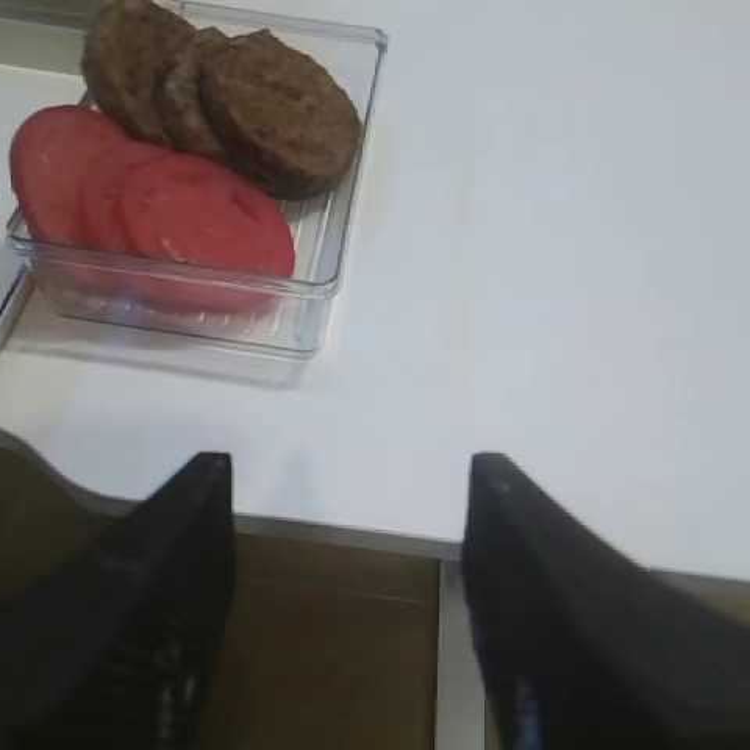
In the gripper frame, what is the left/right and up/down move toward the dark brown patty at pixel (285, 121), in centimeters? The alignment correction needed for the dark brown patty at pixel (285, 121) in the gripper frame is 3 cm to the left and 4 cm up.
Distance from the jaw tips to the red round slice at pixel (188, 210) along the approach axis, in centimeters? That'd be 24 cm.
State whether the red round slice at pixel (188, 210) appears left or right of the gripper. left
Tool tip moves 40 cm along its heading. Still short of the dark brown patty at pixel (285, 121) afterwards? no
